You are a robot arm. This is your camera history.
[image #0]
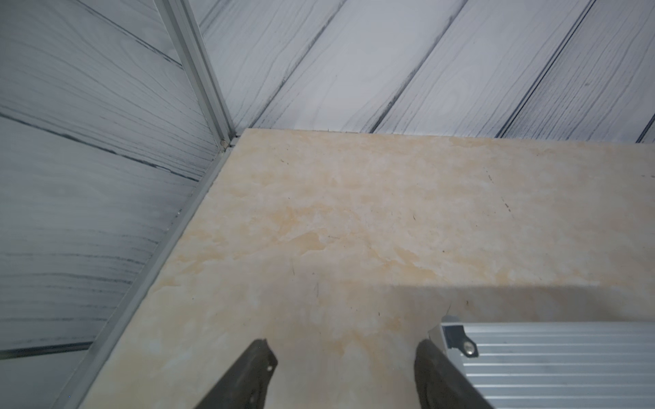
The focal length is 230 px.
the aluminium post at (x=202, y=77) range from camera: 13.4 inches
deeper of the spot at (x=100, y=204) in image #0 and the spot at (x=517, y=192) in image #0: the spot at (x=517, y=192) in image #0
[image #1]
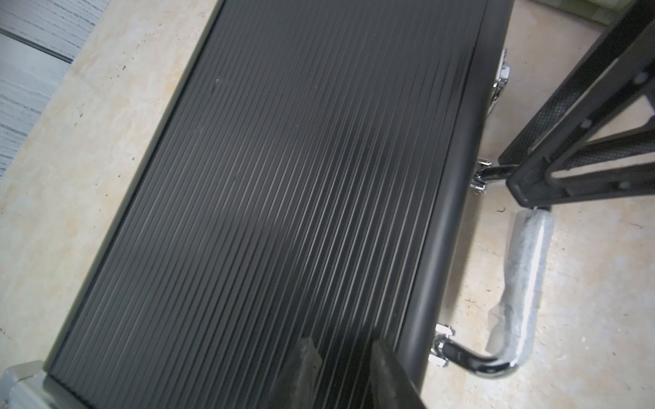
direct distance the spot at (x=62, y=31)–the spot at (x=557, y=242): 24.0 inches
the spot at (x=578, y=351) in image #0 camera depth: 5.5 inches
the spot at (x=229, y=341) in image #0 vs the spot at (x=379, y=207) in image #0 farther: the spot at (x=379, y=207) in image #0
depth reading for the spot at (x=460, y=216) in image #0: 11.1 inches
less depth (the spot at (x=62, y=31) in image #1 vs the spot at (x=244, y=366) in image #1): the spot at (x=244, y=366) in image #1
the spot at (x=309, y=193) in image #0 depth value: 12.0 inches
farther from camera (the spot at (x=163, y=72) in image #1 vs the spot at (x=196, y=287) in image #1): the spot at (x=163, y=72) in image #1
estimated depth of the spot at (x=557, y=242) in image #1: 5.8 inches
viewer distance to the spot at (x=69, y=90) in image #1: 11.5 inches
